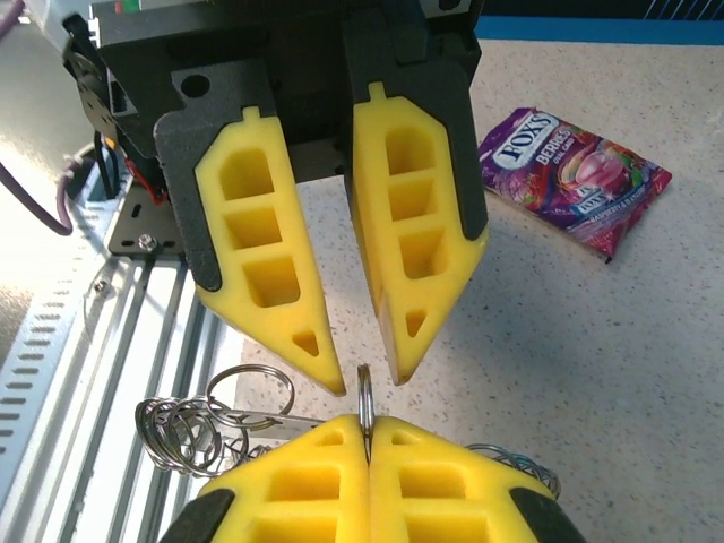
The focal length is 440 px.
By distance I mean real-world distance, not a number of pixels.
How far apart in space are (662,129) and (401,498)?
55.6 cm

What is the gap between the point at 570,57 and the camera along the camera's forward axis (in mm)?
541

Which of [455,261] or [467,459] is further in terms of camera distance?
[455,261]

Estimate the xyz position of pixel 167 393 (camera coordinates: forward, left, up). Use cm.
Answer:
(31.6, 14.1, -8.4)

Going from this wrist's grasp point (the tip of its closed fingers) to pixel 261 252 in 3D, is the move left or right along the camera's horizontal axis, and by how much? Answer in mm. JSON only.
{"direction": "left", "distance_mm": 23}

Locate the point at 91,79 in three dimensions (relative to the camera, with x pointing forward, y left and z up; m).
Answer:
(0.296, 0.184, 0.132)

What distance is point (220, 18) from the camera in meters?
0.097

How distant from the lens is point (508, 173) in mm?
399

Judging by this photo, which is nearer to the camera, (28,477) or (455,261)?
(455,261)

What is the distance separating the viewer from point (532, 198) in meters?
0.392

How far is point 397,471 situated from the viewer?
68 millimetres

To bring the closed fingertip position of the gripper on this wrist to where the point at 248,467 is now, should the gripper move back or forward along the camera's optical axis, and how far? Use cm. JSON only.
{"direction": "back", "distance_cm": 2.3}

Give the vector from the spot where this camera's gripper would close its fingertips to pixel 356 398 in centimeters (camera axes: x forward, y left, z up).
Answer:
(22.4, 0.6, -5.3)

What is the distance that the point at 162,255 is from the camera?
370mm

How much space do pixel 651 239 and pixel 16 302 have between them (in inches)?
21.37

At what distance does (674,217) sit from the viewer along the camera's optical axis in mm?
411

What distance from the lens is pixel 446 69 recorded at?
0.099 m

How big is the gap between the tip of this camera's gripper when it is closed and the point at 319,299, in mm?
32

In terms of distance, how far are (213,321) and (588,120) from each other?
439 millimetres

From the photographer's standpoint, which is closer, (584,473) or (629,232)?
(584,473)

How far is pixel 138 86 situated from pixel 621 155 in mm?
422

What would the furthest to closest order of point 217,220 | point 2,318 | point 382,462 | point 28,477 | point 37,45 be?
point 37,45, point 2,318, point 28,477, point 217,220, point 382,462

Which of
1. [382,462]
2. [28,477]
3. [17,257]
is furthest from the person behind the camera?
[17,257]

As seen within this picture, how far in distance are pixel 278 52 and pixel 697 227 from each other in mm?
447

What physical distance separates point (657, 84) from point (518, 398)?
0.440 metres

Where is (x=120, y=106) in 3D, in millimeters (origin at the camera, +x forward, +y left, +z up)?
(119, 66, 46)

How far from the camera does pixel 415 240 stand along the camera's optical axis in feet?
0.330
